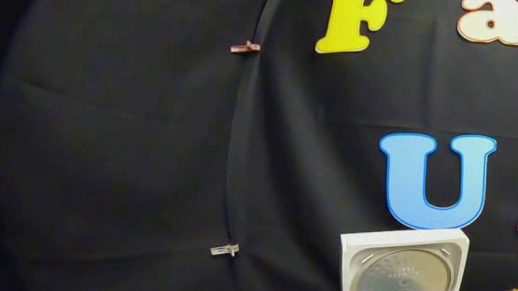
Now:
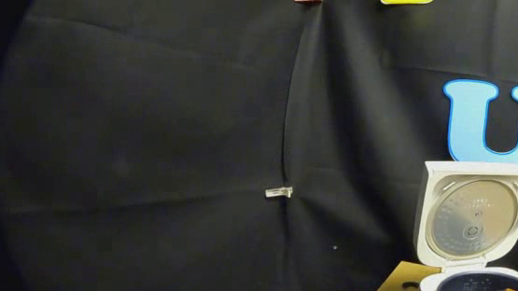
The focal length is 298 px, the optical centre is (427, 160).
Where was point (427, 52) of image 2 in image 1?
[363, 104]
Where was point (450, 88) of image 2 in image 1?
[386, 143]
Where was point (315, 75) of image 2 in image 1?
[253, 130]
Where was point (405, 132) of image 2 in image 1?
[343, 191]
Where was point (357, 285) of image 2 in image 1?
out of view
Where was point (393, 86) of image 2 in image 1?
[328, 140]
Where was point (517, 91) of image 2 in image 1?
[457, 142]
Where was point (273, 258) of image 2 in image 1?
out of view
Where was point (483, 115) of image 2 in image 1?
[421, 170]
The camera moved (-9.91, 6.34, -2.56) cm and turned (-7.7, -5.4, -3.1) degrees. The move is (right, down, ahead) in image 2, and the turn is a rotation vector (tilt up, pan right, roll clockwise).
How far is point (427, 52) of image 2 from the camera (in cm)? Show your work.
Same point in image 1: (363, 104)
Lens distortion: too large to triangulate
Depth ≈ 85.4 cm
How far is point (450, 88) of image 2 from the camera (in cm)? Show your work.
Same point in image 1: (386, 143)
Lens distortion: too large to triangulate
Depth ≈ 85.2 cm
